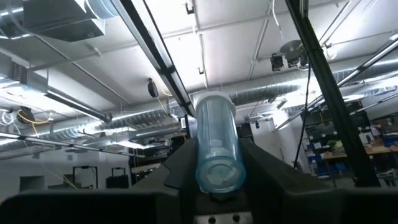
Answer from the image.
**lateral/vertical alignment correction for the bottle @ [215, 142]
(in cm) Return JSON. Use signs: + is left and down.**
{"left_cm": 0.3, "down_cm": -1.1}

